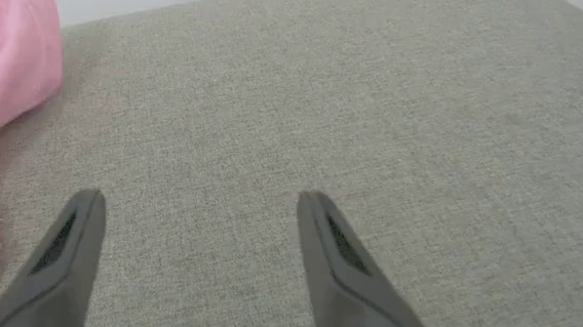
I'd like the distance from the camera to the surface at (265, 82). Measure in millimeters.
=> 296
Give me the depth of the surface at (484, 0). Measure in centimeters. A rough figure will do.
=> 38
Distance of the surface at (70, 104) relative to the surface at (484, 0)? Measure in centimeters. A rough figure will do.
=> 30
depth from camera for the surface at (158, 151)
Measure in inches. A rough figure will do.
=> 10
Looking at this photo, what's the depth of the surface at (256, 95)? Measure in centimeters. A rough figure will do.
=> 28
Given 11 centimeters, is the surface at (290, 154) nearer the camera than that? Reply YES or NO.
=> NO.
